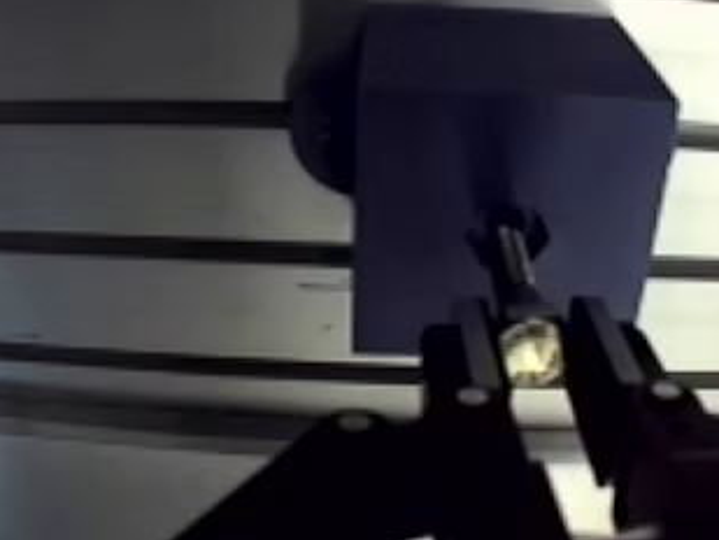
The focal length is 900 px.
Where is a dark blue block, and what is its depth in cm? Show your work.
Pixel: (515, 105)
Endpoints: (357, 179), (662, 186)
Size in pixels = √((662 − 357)² + (186 − 179)²) = 305 px
Actual size ≈ 7.2 cm
Depth = focal length × actual size / size in pixels = 900 × 7.2 / 305 = 21.2 cm
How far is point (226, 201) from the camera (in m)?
0.29
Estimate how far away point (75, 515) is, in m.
0.36
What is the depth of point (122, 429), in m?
0.34
